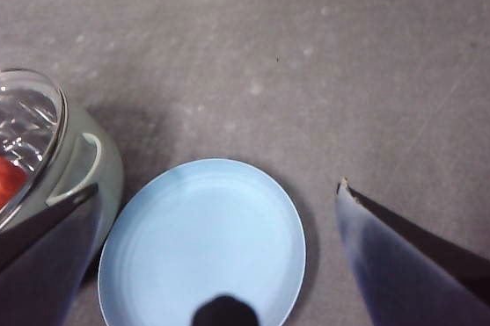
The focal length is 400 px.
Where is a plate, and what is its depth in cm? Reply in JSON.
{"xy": [210, 230], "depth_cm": 40.4}
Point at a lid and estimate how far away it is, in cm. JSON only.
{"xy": [7, 113], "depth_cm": 46.2}
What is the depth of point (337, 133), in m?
0.43
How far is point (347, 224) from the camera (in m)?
0.12
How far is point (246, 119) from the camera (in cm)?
48.2
